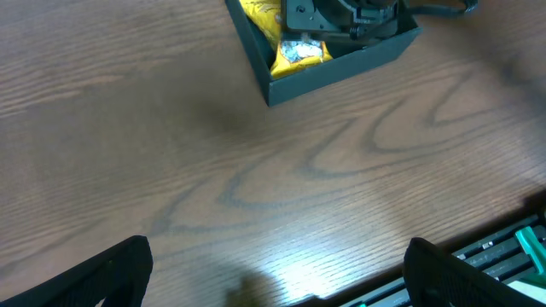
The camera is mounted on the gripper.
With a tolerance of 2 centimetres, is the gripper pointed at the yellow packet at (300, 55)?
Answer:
no
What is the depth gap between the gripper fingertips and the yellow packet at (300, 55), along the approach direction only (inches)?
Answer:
12.2 inches
